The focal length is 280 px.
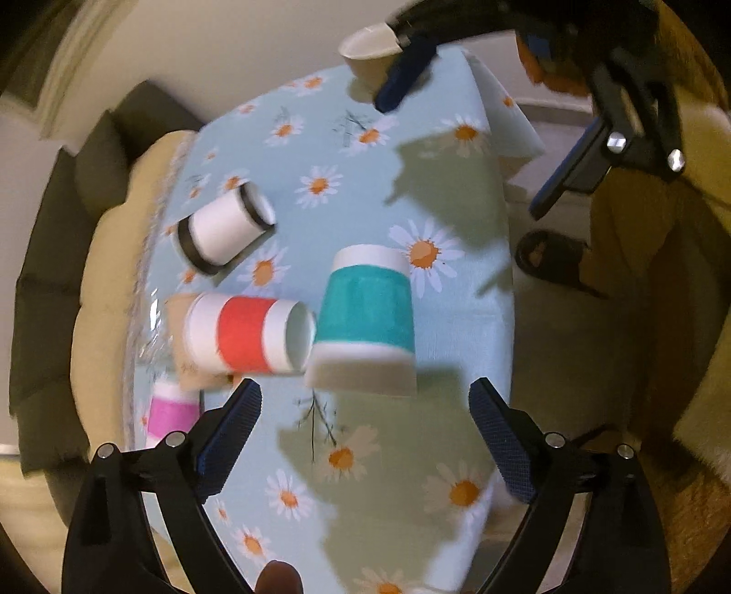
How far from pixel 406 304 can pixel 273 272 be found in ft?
0.494

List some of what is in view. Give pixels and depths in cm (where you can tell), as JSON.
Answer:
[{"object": "slipper", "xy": [547, 257], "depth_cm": 50.7}, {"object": "daisy tablecloth", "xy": [435, 458], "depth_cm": 17.8}, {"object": "red-banded cup", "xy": [246, 336], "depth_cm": 18.5}, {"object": "white cup", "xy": [369, 53]}, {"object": "black-banded cup", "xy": [225, 228], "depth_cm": 23.5}, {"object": "pink-banded cup", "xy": [172, 413], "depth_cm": 21.8}]

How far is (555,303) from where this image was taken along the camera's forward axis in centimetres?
52.6

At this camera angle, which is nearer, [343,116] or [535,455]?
[535,455]

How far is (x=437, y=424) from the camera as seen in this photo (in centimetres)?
18.4

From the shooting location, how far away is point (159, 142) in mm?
597

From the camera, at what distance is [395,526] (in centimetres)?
17.4

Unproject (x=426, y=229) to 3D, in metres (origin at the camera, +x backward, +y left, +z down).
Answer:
(-0.216, -0.047, -0.061)

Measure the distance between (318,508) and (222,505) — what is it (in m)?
0.138

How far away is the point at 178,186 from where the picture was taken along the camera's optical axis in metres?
0.394

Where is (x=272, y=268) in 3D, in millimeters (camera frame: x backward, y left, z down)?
(-263, 93, -36)

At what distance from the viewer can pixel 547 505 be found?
0.045 metres

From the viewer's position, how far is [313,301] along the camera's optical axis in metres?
0.238

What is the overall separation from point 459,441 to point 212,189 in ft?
1.395

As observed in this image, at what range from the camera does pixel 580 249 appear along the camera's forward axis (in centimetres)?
46.0

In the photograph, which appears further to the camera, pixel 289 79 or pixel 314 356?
pixel 289 79

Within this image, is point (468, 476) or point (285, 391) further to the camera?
point (285, 391)

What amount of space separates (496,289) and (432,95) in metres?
0.228
